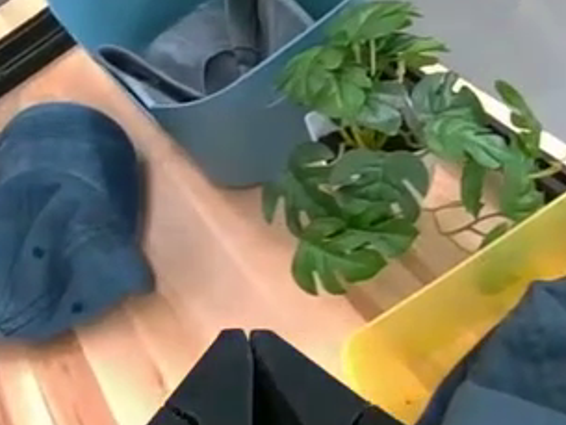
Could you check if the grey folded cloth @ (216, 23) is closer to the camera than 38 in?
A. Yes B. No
A
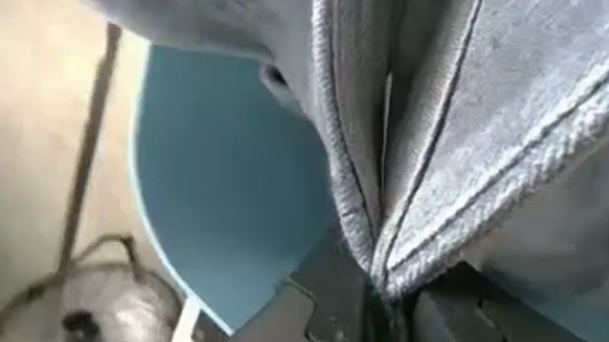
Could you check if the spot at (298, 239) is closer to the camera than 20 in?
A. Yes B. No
A
